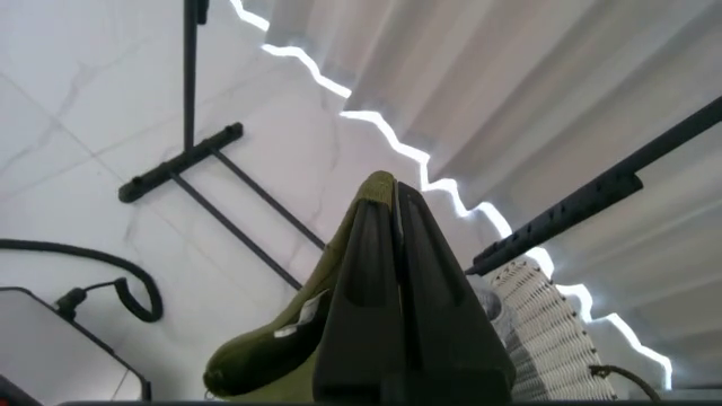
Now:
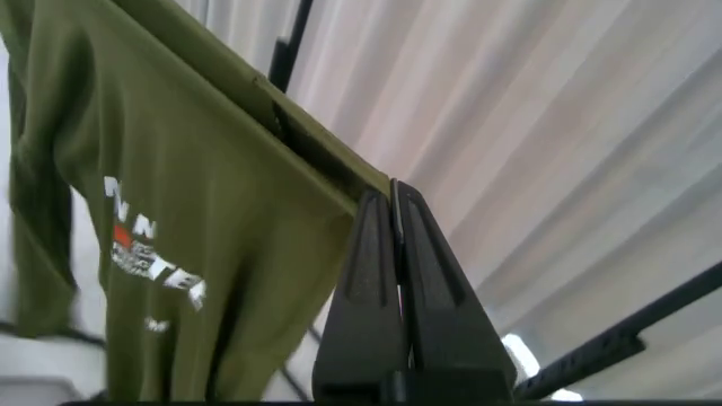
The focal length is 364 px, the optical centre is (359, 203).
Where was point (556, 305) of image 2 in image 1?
[530, 169]
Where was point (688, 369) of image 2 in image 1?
[645, 215]
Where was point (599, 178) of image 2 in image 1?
[585, 27]
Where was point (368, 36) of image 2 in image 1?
out of view
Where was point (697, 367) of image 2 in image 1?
[653, 212]
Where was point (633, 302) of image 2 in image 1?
[604, 159]
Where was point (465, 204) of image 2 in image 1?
[438, 72]
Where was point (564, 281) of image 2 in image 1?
[540, 144]
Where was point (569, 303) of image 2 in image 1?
[542, 167]
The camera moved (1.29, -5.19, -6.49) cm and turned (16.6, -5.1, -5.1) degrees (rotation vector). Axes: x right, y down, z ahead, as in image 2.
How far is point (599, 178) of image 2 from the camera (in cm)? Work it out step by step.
In image 1: (585, 27)
Lens distortion: small
Without the rotation = (585, 27) rotated by (-16.6, 5.1, 5.1) degrees = (621, 158)
Parallax in x = 621 − 599 = 22 px
Pixels from centre = 621 − 359 = 262 px
Depth = (focal length × move right − pixels from centre × move ahead) ÷ parallax = (364 × 1.29 − 262 × (-6.49)) ÷ 22 = (469.56 − (-1700.38)) ÷ 22 = 2169.94 ÷ 22 = 98.6 cm
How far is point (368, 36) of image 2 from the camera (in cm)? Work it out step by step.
In image 1: out of view, so can't triangulate
Depth ≈ 131.7 cm
